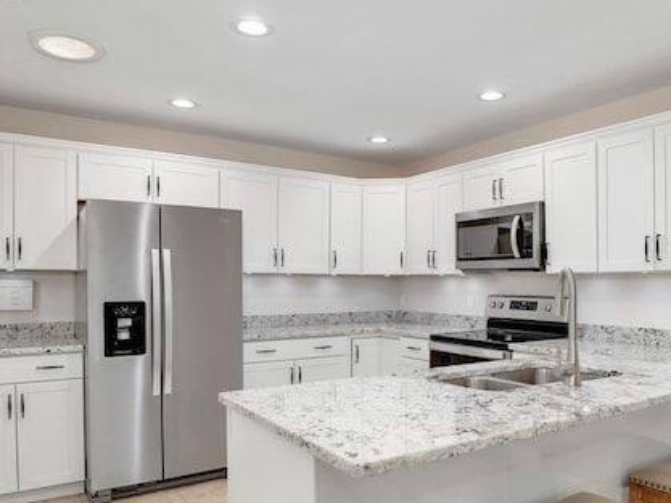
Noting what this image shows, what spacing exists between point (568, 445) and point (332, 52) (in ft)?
6.89

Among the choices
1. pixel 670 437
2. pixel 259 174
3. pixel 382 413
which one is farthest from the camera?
pixel 259 174

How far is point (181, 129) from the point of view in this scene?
4386 millimetres

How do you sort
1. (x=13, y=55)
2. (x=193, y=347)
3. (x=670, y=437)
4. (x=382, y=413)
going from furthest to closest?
(x=193, y=347), (x=13, y=55), (x=670, y=437), (x=382, y=413)

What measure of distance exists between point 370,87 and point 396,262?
1785 mm

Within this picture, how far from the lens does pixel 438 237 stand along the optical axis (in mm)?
4391

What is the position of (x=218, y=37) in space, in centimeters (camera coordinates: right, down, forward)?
(-53, -98, 274)

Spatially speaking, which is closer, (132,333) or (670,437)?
(670,437)

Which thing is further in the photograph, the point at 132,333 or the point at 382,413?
the point at 132,333

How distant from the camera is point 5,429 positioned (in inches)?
129

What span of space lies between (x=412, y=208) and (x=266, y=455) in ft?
11.0

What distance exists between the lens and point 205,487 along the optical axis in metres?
3.54

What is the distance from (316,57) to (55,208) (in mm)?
1953

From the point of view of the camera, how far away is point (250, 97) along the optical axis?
11.8 ft

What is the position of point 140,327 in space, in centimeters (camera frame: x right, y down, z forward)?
(-115, 46, 347)

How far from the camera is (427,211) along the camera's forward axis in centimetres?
452

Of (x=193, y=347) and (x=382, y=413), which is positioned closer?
(x=382, y=413)

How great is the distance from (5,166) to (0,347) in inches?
42.4

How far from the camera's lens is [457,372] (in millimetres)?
2190

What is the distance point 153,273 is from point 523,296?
98.2 inches

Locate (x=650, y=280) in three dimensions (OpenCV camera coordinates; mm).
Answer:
(1864, 170, 3188)

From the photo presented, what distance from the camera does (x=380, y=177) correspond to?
5463 mm

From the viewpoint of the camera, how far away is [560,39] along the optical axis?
104 inches
